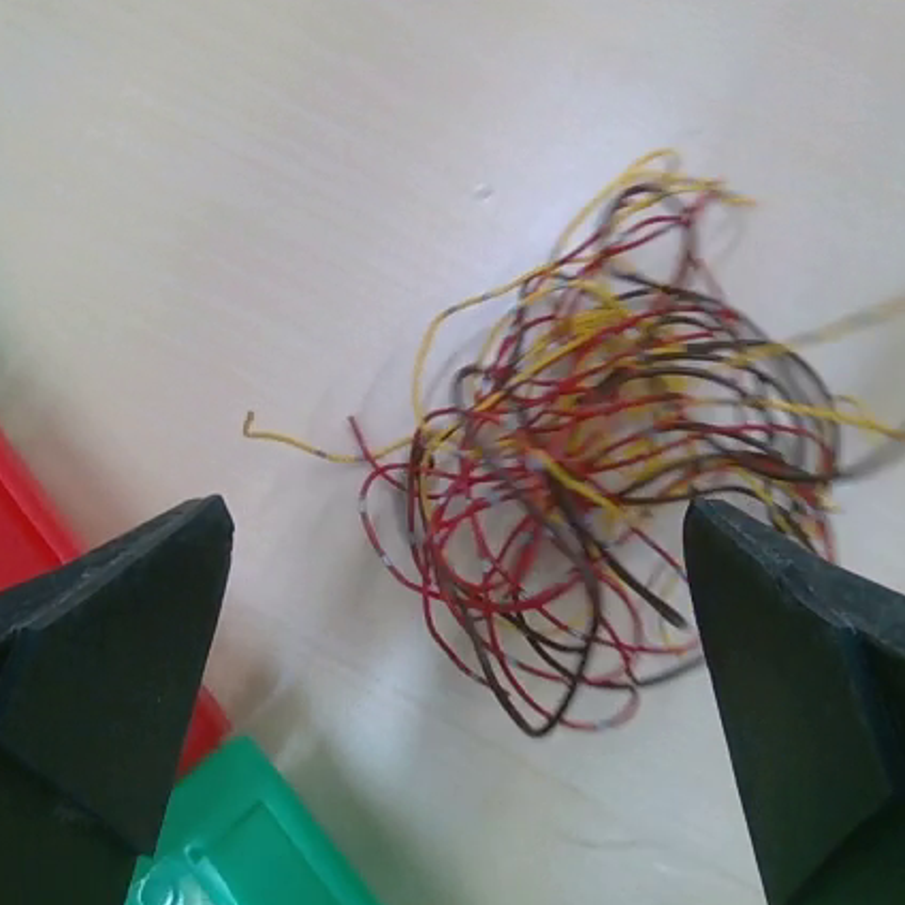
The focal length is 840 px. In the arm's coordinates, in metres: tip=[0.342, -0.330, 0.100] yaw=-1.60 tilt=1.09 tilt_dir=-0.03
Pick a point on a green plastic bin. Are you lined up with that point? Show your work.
Green plastic bin: at (242, 859)
Going straight down, the gripper lands at: (470, 541)
Offset right in the image ≈ -0.050 m
Offset up in the image ≈ -0.071 m
Image right, in the arm's axes = (cos(yaw), sin(yaw)) = (cos(-1.60), sin(-1.60)) = (-0.029, -1.000)
Image up, in the arm's axes = (-sin(yaw), cos(yaw)) = (1.000, -0.029)
Move = offset right · image right + offset up · image up = -0.050 · (-0.029, -1.000) + (-0.071) · (1.000, -0.029) = (-0.070, 0.052) m
New position = tip + move = (0.342, -0.330) + (-0.070, 0.052) = (0.272, -0.278) m
Length of the move = √((-0.070)² + 0.052²) = 0.087 m
Lined up (within 0.02 m)? 0.087 ≥ 0.02, so no
